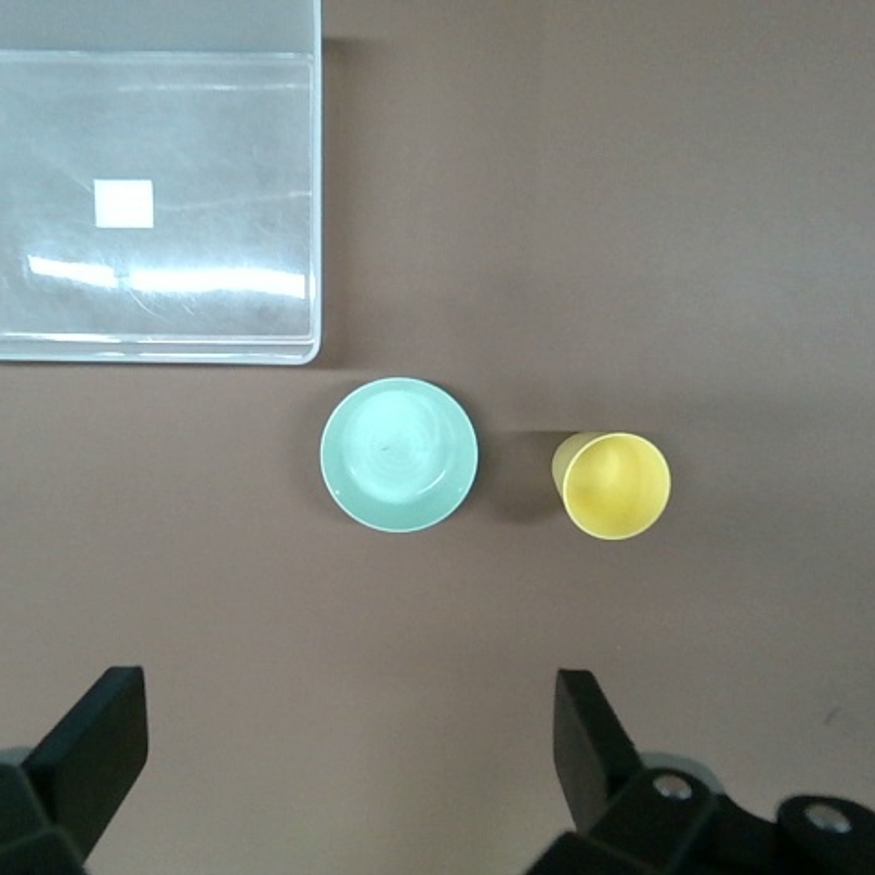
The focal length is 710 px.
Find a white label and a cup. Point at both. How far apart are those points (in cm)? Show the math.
White label: at (123, 201), depth ≈ 54.6 cm
Cup: at (613, 478), depth ≈ 56.8 cm
Gap in the image plane ≈ 44.4 cm
Depth gap = 56.8 − 54.6 = 2.2 cm
Total distance = √(gap in the image plane² + depth gap²) = √(44.4² + 2.2²) = 44.5 cm
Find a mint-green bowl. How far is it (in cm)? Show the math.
Pixel: (398, 447)
Edges: (321, 454), (476, 454)
Size in pixels = 476 − 321 = 155 px
True size ≈ 12.1 cm
Depth = focal length × true size ÷ size in pixels = 710 × 12.1 ÷ 155 = 55.4 cm
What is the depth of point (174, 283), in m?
0.556
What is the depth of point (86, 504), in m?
0.584
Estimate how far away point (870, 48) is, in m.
0.529
